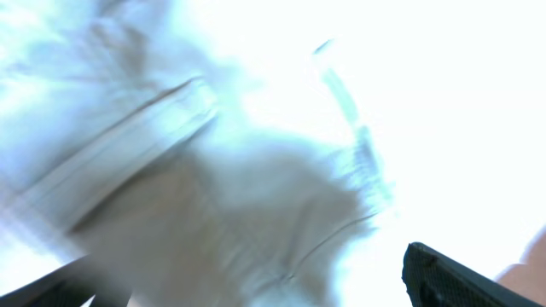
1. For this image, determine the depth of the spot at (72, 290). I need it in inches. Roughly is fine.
About 3 inches
